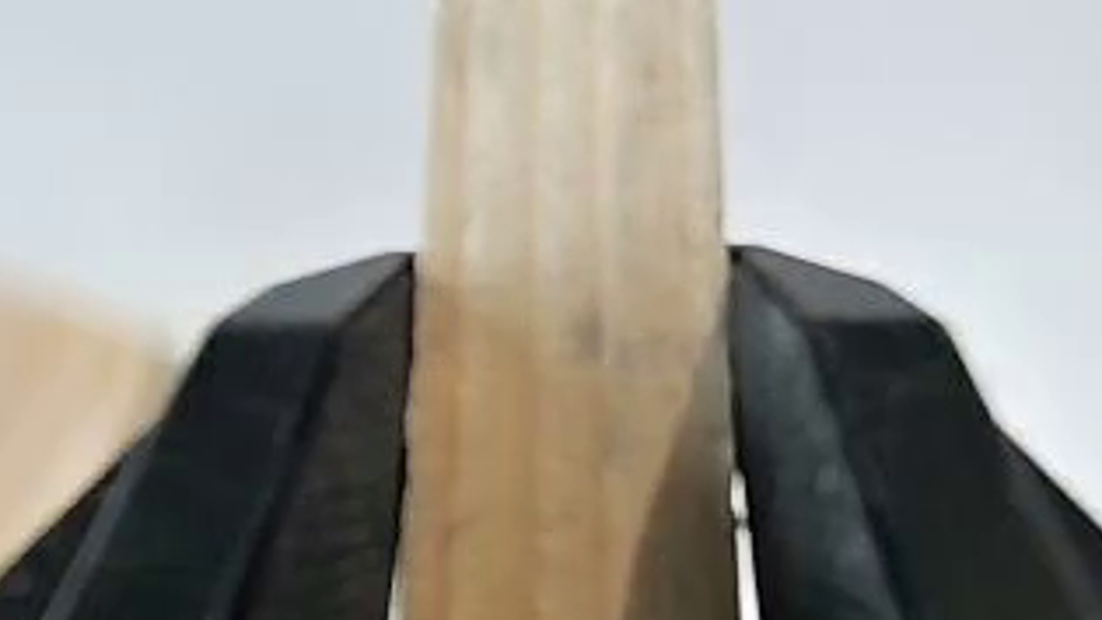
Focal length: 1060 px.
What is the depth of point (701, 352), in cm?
9.3
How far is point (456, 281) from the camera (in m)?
0.10
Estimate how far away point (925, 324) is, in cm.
7.4
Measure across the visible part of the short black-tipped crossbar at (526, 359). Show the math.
Actual size ≈ 2.7 cm
Opposite edges: (418, 359), (725, 359)
Size in pixels = 725 − 418 = 307 px
